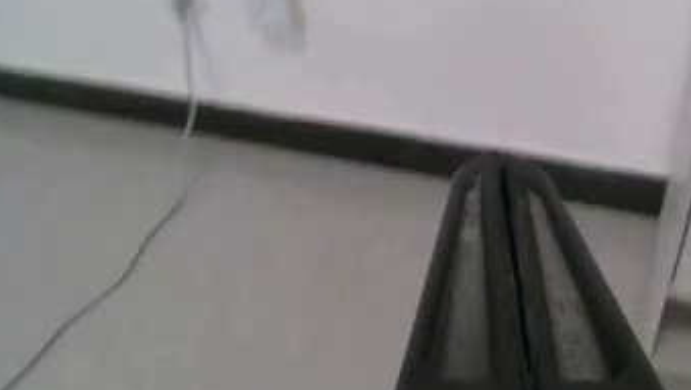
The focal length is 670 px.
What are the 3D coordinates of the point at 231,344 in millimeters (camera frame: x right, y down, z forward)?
(-148, 194, 894)

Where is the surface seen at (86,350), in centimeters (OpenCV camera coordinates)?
(-34.1, 20.6, 93.2)

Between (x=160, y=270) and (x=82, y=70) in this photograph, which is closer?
(x=160, y=270)

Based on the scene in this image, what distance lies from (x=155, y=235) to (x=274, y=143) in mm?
239

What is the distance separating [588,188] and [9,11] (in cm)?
104.1

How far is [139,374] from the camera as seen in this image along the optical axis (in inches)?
34.91

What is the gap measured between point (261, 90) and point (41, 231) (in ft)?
1.33

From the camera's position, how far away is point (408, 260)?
0.92 meters

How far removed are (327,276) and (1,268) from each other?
0.50 m

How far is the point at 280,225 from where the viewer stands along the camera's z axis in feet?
3.33

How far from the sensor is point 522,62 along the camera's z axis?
0.91m

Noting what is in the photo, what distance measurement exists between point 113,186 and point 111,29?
26.9 cm

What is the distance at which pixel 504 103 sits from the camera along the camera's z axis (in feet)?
3.19

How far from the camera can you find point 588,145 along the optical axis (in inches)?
37.90

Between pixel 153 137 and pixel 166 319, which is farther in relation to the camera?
pixel 153 137

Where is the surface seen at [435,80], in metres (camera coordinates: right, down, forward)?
(0.133, -0.172, 0.993)

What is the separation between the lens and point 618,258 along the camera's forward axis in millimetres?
879

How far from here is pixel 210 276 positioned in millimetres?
976

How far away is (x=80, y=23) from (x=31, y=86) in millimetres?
220

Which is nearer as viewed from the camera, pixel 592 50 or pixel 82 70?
pixel 592 50

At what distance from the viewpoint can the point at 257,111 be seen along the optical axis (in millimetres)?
1157
